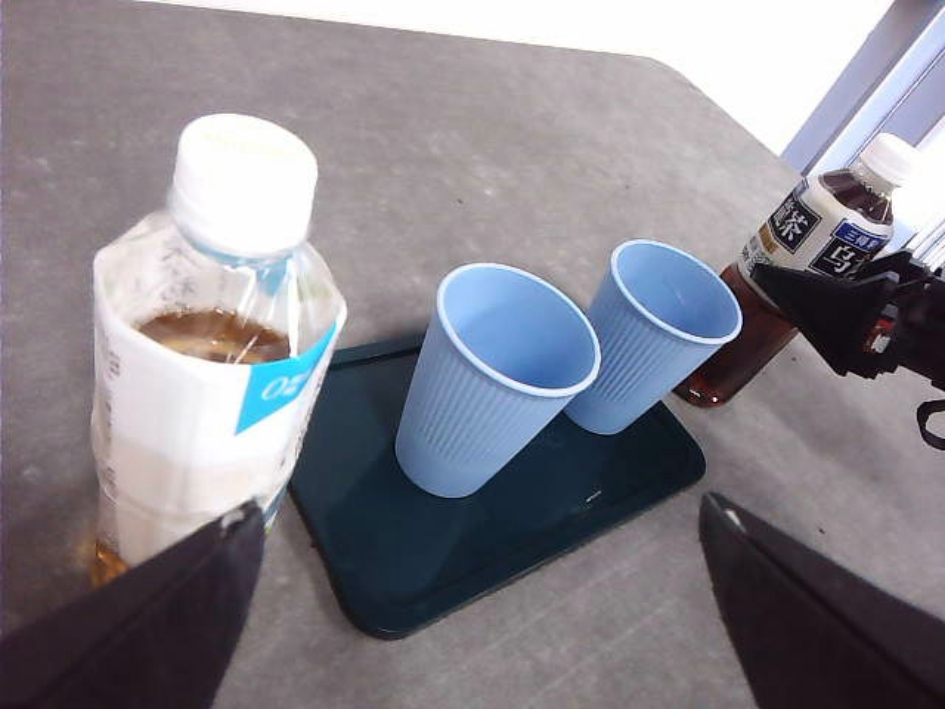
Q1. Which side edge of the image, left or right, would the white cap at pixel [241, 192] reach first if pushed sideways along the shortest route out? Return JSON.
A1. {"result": "left"}

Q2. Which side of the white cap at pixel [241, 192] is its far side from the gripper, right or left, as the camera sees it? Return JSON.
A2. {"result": "left"}

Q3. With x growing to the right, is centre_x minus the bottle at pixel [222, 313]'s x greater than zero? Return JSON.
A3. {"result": "yes"}

